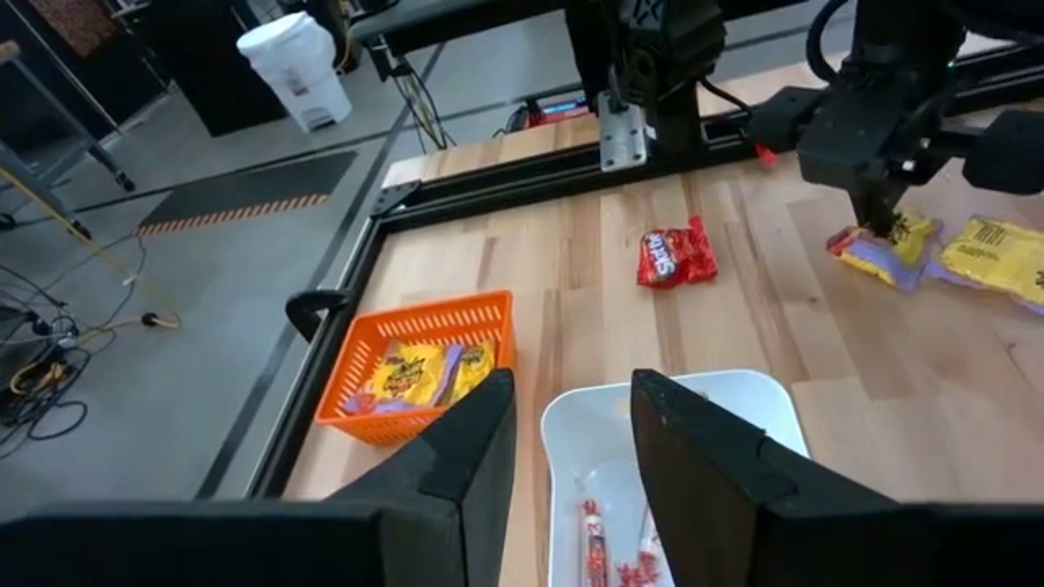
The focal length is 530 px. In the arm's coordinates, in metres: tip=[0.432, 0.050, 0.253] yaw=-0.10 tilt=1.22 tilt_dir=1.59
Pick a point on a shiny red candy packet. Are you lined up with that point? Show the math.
Shiny red candy packet: pixel (676, 253)
Going straight down, the gripper lands: below the image
Offset right in the image ≈ 0.058 m
Offset up in the image ≈ 0.308 m
Image right, in the arm's axes = (cos(yaw), sin(yaw)) = (cos(-0.10), sin(-0.10)) = (0.995, -0.100)
Image up, in the arm's axes = (-sin(yaw), cos(yaw)) = (0.100, 0.995)
Move = offset right × image right + offset up × image up = 0.058 × (0.995, -0.100) + 0.308 × (0.100, 0.995) = (0.089, 0.301) m
Target = tip + move = (0.432, 0.050) + (0.089, 0.301) = (0.521, 0.351) m
Distance to move = √(0.089² + 0.301²) = 0.314 m
Lined up (within 0.02 m)? 0.314 ≥ 0.02, so no
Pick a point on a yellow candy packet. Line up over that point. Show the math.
Yellow candy packet: pixel (990, 260)
Going straight down, the gripper lands: below the image
Offset right in the image ≈ 0.264 m
Offset up in the image ≈ 0.231 m
Image right, in the arm's axes = (cos(yaw), sin(yaw)) = (cos(-0.10), sin(-0.10)) = (0.995, -0.100)
Image up, in the arm's axes = (-sin(yaw), cos(yaw)) = (0.100, 0.995)
Move = offset right × image right + offset up × image up = 0.264 × (0.995, -0.100) + 0.231 × (0.100, 0.995) = (0.286, 0.203) m
Target = tip + move = (0.432, 0.050) + (0.286, 0.203) = (0.718, 0.253) m
Distance to move = √(0.286² + 0.203²) = 0.351 m
Already lined up (within 0.02 m)? 0.351 ≥ 0.02, so no
